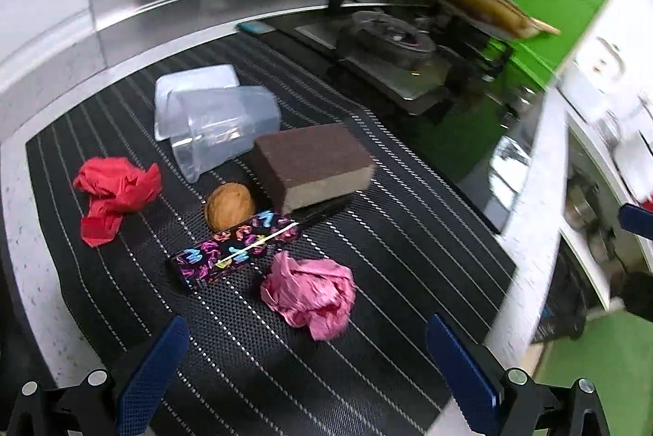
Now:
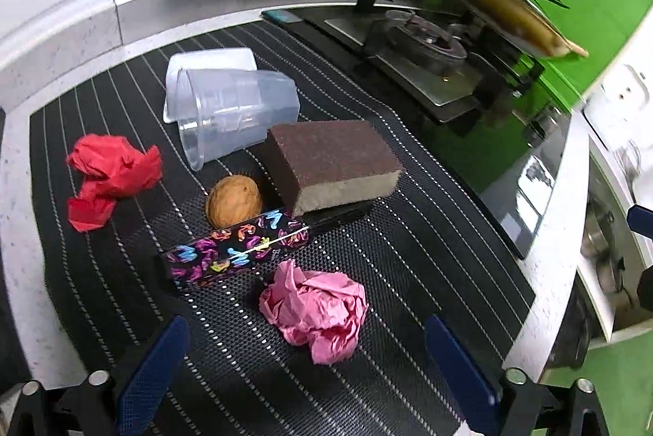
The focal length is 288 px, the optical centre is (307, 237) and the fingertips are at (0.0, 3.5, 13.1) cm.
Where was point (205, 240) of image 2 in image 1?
[208, 242]
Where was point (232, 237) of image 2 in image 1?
[232, 237]
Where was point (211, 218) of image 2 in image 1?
[210, 223]
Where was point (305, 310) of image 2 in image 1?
[300, 291]
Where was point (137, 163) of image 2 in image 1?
[140, 180]
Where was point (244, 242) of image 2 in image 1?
[243, 241]
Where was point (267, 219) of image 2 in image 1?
[260, 219]
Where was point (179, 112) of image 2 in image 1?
[171, 130]
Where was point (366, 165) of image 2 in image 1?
[343, 163]
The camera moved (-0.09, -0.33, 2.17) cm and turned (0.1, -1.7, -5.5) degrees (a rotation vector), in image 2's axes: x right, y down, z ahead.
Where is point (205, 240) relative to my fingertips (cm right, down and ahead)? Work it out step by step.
In image 1: (208, 242)
Lens distortion: small
Without the rotation = (208, 242) rotated by (-0.1, 1.7, 5.5) degrees = (217, 233)
Shift in x = 217 - 205 = 12 px
Pixels from centre = 217 - 307 = -90 px
Depth = (focal length · move right - pixels from centre · move ahead) / shift = (288 · (-0.09) - (-90) · 2.17) / 12 = (-25.92 - (-195.3)) / 12 = 169.38 / 12 = 14.1 cm
Right of the camera ≈ -5.2 cm
Down from the camera ≈ 0.2 cm
From the fingertips = (right, down, depth) - fingertips = (-5.2, 0.2, 14.1) - (0.0, 3.5, 13.1) = (-5.2, -3.3, 1.0) cm
Between the fingers? no
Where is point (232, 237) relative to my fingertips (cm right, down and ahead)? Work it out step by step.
In image 1: (232, 237)
Lens distortion: small
Without the rotation = (232, 237) rotated by (-0.1, 1.7, 5.5) degrees = (241, 231)
Shift in x = 241 - 232 = 9 px, too small to triangulate
Depth by eye ≈ 14.1 cm
Right of the camera = (x - centre x) · depth / focal length = (232 - 307) · 14.1 / 288 = -3.7 cm
Down from the camera = (y - centre y) · depth / focal length = (237 - 237) · 14.1 / 288 = 0.0 cm
From the fingertips = (right, down, depth) - fingertips = (-3.7, 0.0, 14.1) - (0.0, 3.5, 13.1) = (-3.7, -3.5, 1.0) cm
Between the fingers? no
